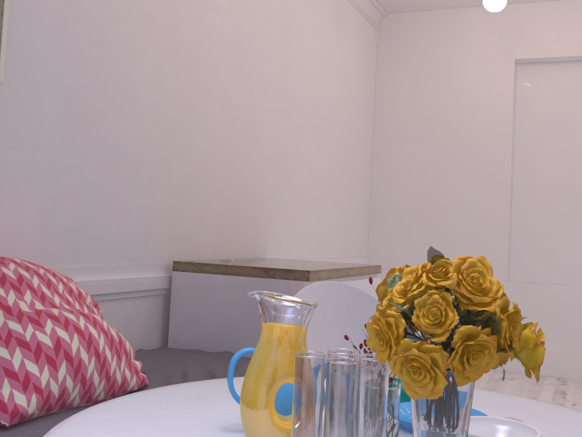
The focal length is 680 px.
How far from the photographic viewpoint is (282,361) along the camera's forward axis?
103 centimetres

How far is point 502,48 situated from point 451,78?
46 cm

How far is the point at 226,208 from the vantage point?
3.55 m

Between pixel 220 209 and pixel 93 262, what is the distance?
3.19ft

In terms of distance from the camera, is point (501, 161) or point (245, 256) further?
point (501, 161)

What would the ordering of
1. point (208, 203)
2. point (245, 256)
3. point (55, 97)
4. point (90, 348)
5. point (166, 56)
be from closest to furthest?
point (90, 348) → point (55, 97) → point (166, 56) → point (208, 203) → point (245, 256)

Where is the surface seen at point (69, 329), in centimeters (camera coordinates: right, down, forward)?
(-59, 30, 186)

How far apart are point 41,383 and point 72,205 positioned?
3.00 ft

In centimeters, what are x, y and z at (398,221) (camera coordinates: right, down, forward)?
(91, 3, 571)

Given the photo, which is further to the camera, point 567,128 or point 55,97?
point 567,128

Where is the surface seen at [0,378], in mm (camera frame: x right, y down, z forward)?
(-705, 387, 1702)

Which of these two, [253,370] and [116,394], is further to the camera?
[116,394]

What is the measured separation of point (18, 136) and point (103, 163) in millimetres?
431

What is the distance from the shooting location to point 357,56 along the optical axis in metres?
5.38

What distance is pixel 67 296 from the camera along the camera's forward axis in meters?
2.04

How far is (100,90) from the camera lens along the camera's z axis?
263 cm

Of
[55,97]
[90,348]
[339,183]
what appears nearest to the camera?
[90,348]

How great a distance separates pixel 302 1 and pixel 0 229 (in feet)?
9.01

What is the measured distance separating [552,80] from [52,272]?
4.52 meters

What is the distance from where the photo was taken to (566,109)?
210 inches

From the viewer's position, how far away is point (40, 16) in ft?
7.65

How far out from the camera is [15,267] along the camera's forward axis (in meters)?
1.95

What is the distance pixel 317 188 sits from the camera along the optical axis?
471 cm
